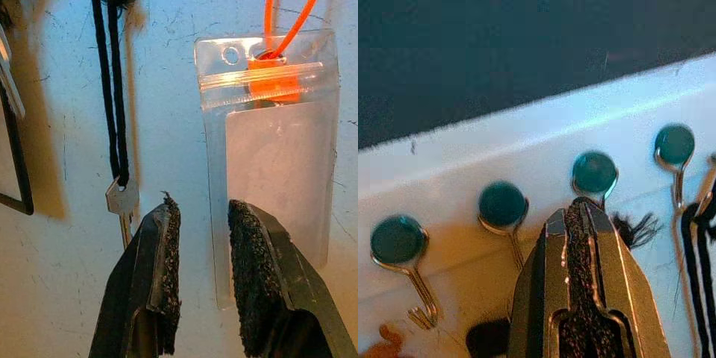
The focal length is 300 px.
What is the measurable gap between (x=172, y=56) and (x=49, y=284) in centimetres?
18.2

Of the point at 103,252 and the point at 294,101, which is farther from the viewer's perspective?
the point at 103,252

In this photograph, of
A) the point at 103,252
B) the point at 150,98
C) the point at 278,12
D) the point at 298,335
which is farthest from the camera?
the point at 103,252

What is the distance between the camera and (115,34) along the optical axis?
13.1 centimetres

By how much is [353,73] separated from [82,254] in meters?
0.173

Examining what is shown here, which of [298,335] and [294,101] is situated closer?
[298,335]

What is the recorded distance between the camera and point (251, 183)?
119 mm

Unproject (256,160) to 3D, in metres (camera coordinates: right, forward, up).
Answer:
(0.030, 0.116, 0.007)

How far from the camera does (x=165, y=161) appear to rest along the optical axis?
141 mm

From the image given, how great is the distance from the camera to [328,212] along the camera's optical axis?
0.119m

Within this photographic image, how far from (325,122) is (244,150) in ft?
0.099

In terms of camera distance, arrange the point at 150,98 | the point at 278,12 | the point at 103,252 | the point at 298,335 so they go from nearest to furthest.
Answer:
the point at 298,335
the point at 278,12
the point at 150,98
the point at 103,252

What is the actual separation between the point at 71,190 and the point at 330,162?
136mm

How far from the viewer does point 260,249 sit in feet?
0.261

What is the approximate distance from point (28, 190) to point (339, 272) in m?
0.167

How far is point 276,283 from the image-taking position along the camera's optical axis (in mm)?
71

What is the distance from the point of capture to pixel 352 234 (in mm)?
118

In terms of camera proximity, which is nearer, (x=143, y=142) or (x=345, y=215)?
(x=345, y=215)

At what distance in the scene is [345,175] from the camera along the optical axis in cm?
11.4

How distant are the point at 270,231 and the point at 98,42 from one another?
0.364 feet

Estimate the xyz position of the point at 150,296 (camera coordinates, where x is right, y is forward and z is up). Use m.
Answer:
(-0.006, 0.068, -0.026)

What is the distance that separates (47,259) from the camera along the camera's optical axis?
210mm

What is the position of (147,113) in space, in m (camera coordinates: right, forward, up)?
(-0.014, 0.137, 0.030)
